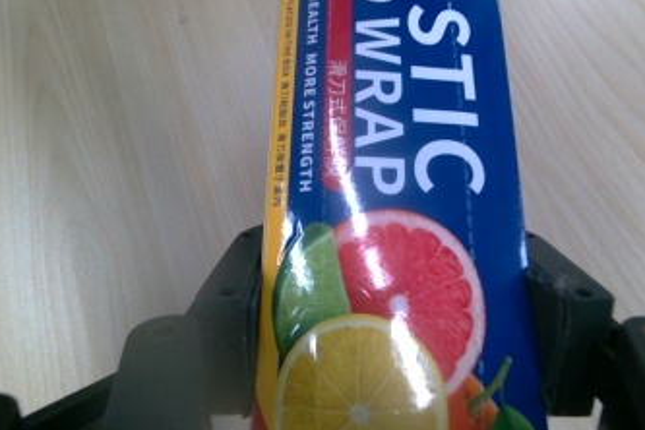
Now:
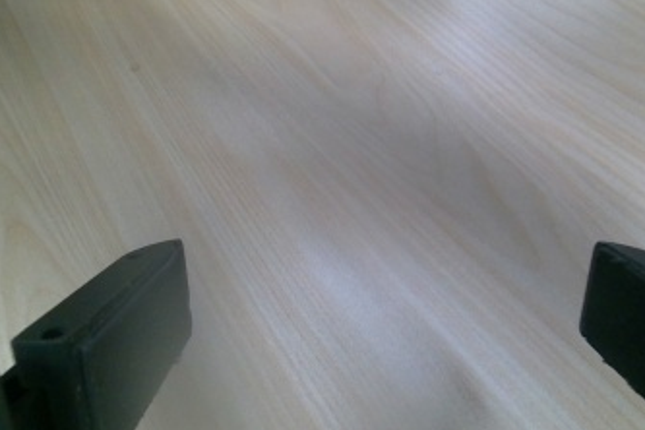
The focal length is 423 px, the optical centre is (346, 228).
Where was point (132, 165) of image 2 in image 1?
[165, 122]
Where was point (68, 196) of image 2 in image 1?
[107, 140]
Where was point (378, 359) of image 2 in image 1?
hidden
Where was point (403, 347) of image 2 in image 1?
hidden
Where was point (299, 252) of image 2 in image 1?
hidden
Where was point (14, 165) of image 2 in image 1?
[64, 99]
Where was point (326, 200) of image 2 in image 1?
hidden
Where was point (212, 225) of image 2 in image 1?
[223, 197]
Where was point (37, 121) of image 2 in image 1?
[89, 57]
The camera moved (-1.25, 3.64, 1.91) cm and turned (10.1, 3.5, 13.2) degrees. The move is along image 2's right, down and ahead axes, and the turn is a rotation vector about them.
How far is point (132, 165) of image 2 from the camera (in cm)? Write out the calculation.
Same point in image 1: (165, 122)
Lens distortion: small
Corrected for the turn = (165, 122) rotated by (-10.1, -3.5, -13.2) degrees = (126, 243)
Shift in y = 243 − 165 = 78 px
Pixels from centre = 243 − 228 = 15 px
Depth = (focal length × move down − pixels from centre × move ahead) / shift = (423 × 3.64 − 15 × 1.91) / 78 = (1539.72 − 28.65) / 78 = 1511.07 / 78 = 19.4 cm
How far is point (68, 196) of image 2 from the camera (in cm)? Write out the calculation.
Same point in image 1: (107, 140)
Lens distortion: small
Corrected for the turn = (107, 140) rotated by (-10.1, -3.5, -13.2) degrees = (69, 274)
Shift in y = 274 − 196 = 78 px
Pixels from centre = 274 − 228 = 46 px
Depth = (focal length × move down − pixels from centre × move ahead) / shift = (423 × 3.64 − 46 × 1.91) / 78 = (1539.72 − 87.86) / 78 = 1451.86 / 78 = 18.6 cm
